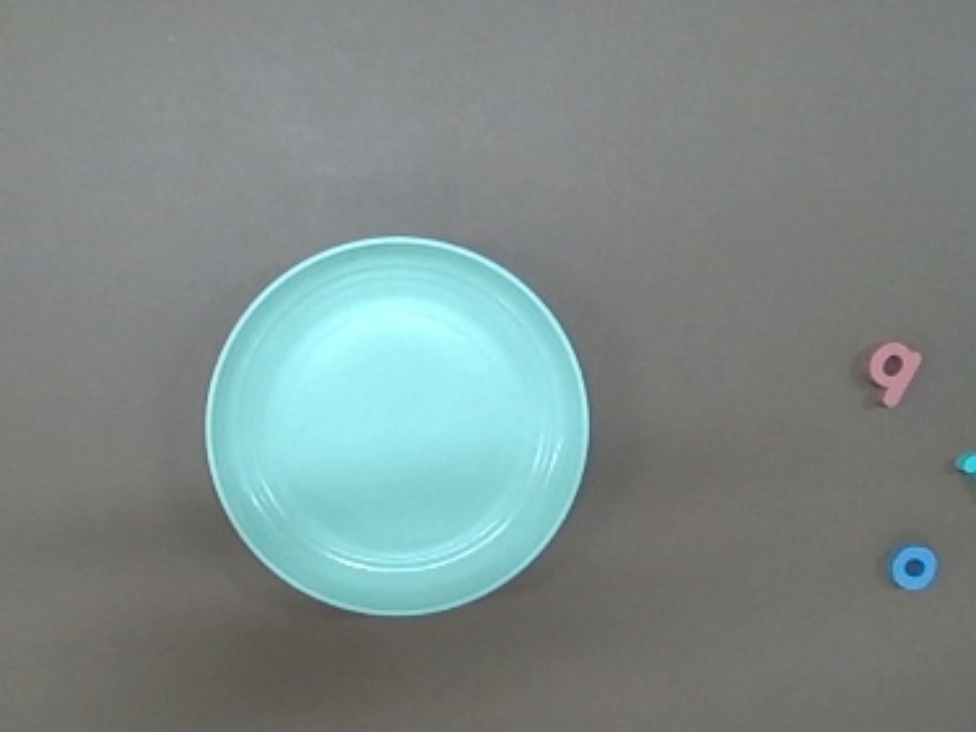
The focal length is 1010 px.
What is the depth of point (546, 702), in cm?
56.7
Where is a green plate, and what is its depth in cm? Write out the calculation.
Position in the image: (395, 429)
Opposite edges: (206, 427), (587, 427)
Size in the image = 587 - 206 = 381 px
Real size: about 19.7 cm
Distance = focal length * real size / size in the image = 1010 * 19.7 / 381 = 52.2 cm
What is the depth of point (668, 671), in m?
0.565
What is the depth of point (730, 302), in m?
0.540
